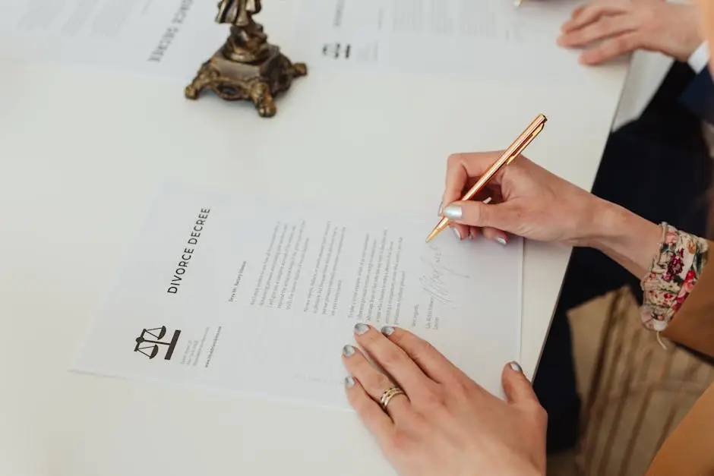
<question>How much distance lies between the gold ballpoint pen at 497,165 and the white paper document at 295,297, point to point in centimetres?</question>
<answer>17.3 cm</answer>
<question>What's nearer the camera in this picture, the bronze ornate base or the white paper document at 295,297?</question>
<answer>The white paper document</answer>
<question>How long is the white paper document at 295,297 in reality in centimetres?</question>
<answer>28.7 cm</answer>
<question>What is the longest dimension of the bronze ornate base in centimetres?</question>
<answer>10.1 cm</answer>
